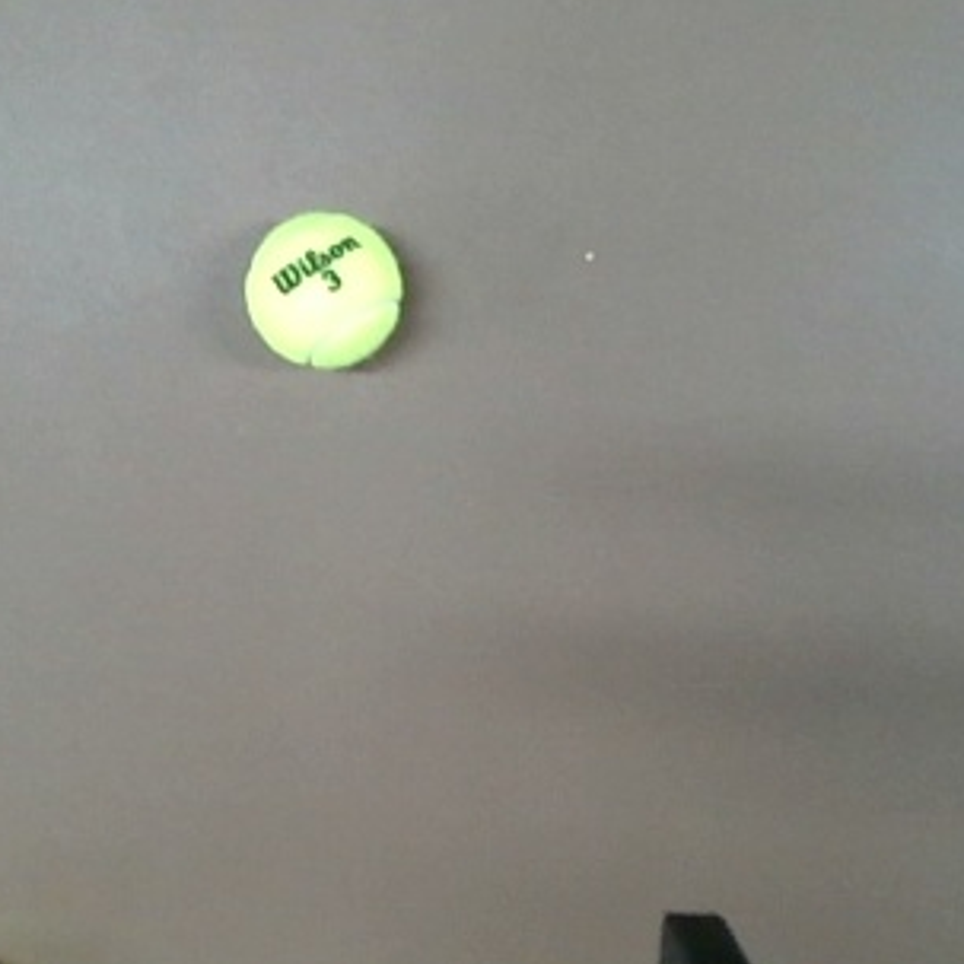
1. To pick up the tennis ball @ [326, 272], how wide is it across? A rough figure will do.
67 mm.
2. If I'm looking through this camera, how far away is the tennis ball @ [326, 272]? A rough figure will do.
521 mm.
